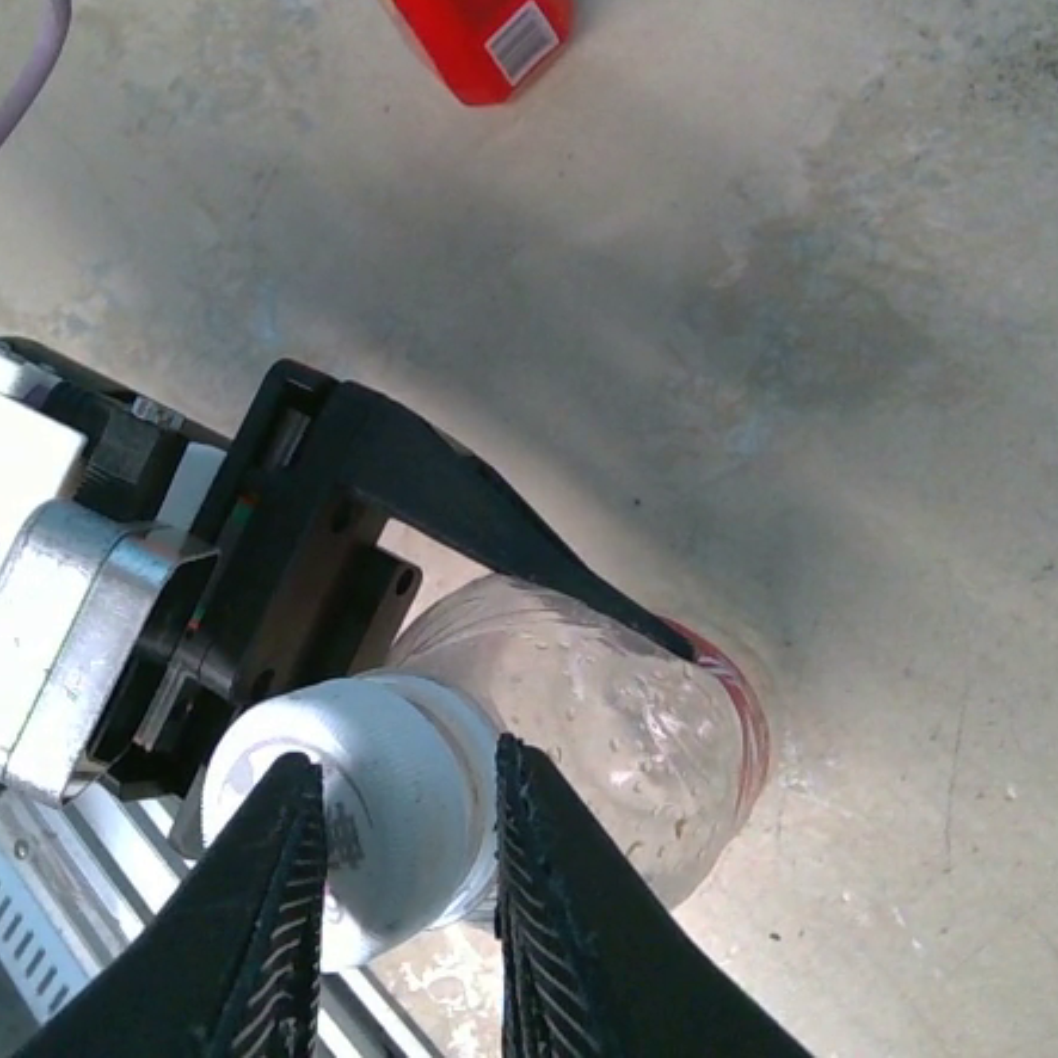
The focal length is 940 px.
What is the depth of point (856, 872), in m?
0.302
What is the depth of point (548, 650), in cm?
17.7
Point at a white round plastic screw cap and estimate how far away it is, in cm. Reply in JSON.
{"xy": [397, 839], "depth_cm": 10.2}
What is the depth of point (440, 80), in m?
0.419
